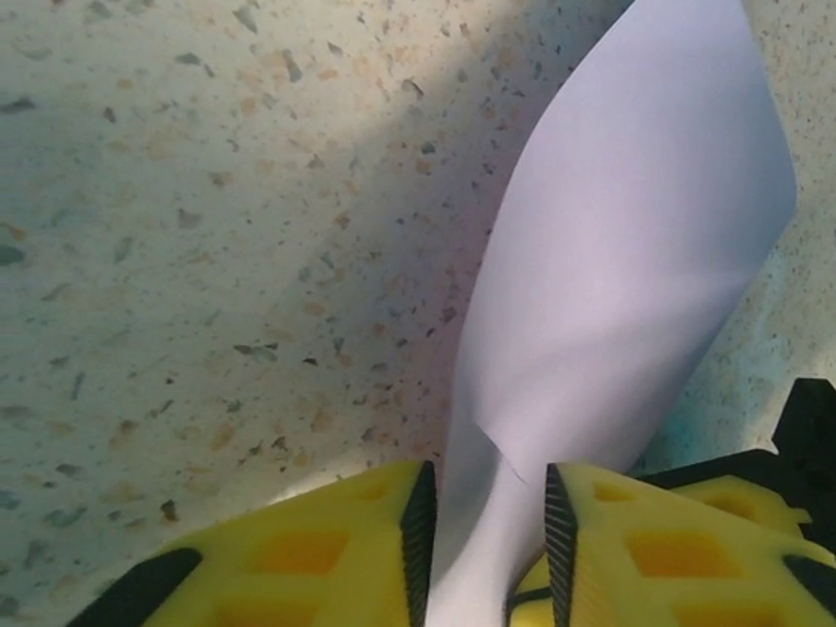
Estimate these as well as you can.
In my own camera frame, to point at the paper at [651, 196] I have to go up.
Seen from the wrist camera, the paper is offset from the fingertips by 3.6cm to the right.
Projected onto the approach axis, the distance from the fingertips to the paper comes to 6.1cm.
